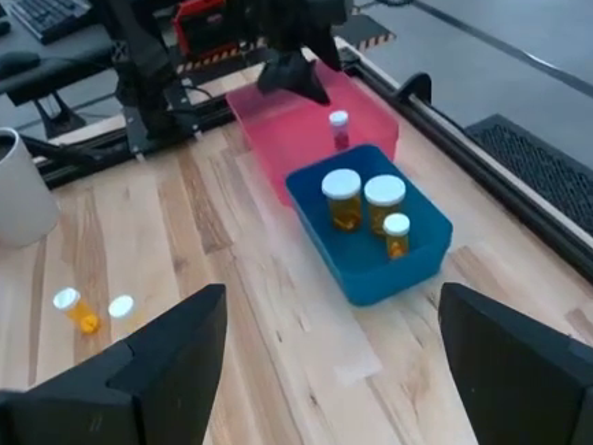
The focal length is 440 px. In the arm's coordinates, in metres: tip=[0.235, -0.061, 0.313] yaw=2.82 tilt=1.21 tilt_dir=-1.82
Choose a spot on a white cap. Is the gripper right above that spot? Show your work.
White cap: at (340, 184)
Spot straight below the gripper: below the image
Error right in the image ≈ 0.008 m
Error up in the image ≈ 0.357 m
Image right, in the arm's axes = (cos(yaw), sin(yaw)) = (cos(2.82), sin(2.82)) = (-0.949, 0.316)
Image up, in the arm's axes = (-sin(yaw), cos(yaw)) = (-0.316, -0.949)
Move = error right · image right + error up · image up = 0.008 · (-0.949, 0.316) + 0.357 · (-0.316, -0.949) = (-0.120, -0.336) m
New position = tip + move = (0.235, -0.061) + (-0.120, -0.336) = (0.115, -0.397) m
Length of the move = √((-0.120)² + (-0.336)²) = 0.357 m
Lined up (within 0.02 m)? 0.357 ≥ 0.02, so no
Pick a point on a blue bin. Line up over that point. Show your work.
Blue bin: at (374, 277)
Spot straight below the gripper: below the image
Error right in the image ≈ 0.026 m
Error up in the image ≈ 0.228 m
Image right, in the arm's axes = (cos(yaw), sin(yaw)) = (cos(2.82), sin(2.82)) = (-0.949, 0.316)
Image up, in the arm's axes = (-sin(yaw), cos(yaw)) = (-0.316, -0.949)
Move = error right · image right + error up · image up = 0.026 · (-0.949, 0.316) + 0.228 · (-0.316, -0.949) = (-0.097, -0.208) m
New position = tip + move = (0.235, -0.061) + (-0.097, -0.208) = (0.138, -0.269) m
Length of the move = √((-0.097)² + (-0.208)²) = 0.230 m
Lined up before the move (within 0.02 m)? 0.230 ≥ 0.02, so no
